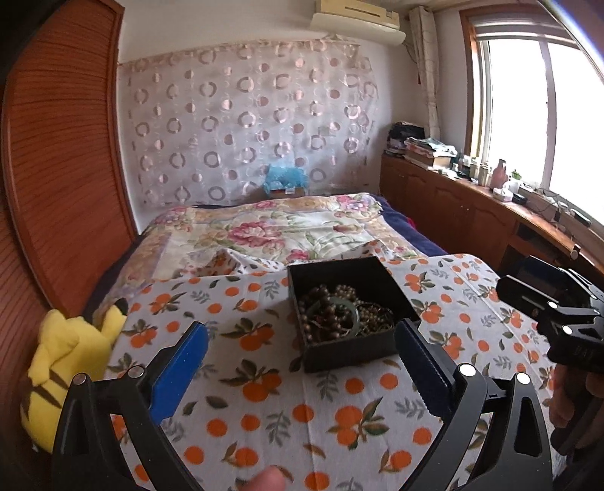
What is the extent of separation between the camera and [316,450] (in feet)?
0.52

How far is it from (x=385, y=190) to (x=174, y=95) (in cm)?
218.2

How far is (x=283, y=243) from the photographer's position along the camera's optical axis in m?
1.03

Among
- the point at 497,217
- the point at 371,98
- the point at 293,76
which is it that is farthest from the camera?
the point at 371,98

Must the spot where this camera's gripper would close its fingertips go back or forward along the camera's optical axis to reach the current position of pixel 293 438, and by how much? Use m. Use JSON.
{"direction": "forward", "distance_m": 0.038}

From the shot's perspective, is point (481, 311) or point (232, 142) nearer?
point (481, 311)

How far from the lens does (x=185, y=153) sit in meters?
1.69

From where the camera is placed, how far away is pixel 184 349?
84 mm

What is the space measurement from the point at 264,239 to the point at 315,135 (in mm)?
1332

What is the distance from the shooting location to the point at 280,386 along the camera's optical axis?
21.7 cm

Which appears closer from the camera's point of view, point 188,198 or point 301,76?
point 301,76

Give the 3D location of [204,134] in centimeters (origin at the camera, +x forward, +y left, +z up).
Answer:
(165.5, 82.3, 104.0)

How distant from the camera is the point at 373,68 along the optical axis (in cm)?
157.2

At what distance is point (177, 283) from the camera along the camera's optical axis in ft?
1.16

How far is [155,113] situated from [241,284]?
2.02 metres

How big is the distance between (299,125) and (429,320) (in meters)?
1.98

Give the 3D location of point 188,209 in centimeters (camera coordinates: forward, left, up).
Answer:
(129.4, 69.8, 29.6)

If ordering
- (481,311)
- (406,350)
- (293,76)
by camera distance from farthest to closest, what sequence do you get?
(293,76)
(481,311)
(406,350)

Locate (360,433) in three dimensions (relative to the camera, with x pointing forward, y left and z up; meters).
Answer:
(0.170, -0.056, -0.168)

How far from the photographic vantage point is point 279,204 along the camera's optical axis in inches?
54.85

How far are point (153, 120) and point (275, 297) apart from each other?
6.796 feet

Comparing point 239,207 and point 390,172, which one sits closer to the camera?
point 239,207

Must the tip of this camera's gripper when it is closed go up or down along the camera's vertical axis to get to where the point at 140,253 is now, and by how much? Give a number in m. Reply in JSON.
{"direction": "up", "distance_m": 0.052}

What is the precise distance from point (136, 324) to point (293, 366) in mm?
240

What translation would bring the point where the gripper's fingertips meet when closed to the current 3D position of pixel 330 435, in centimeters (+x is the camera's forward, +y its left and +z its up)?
(4.0, -2.8, -13.3)

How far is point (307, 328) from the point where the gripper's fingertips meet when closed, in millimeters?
135

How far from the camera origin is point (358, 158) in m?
2.03
